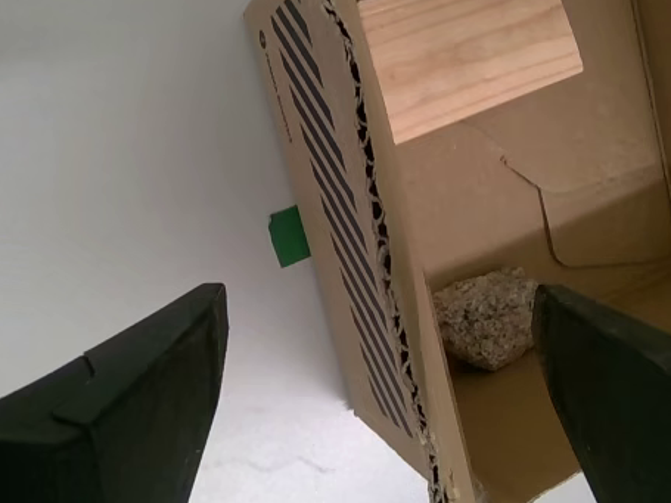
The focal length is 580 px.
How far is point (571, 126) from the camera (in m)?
0.321
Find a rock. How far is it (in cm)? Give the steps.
Pixel: (484, 311)
Edges: (480, 277), (504, 365)
Apparent span = √((504 - 480)² + (365 - 277)²) = 91 px
Actual span ≈ 4.4 cm
Depth = focal length × actual span / apparent span = 580 × 4.4 / 91 = 28.0 cm
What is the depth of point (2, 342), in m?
0.231
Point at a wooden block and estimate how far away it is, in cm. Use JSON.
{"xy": [465, 42], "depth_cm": 25.1}
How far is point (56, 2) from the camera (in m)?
0.235
